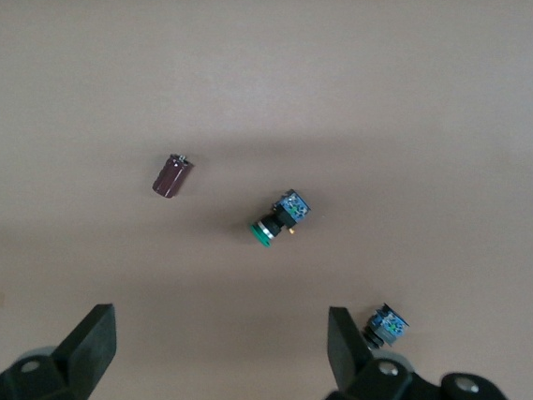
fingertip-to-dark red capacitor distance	31.6 cm
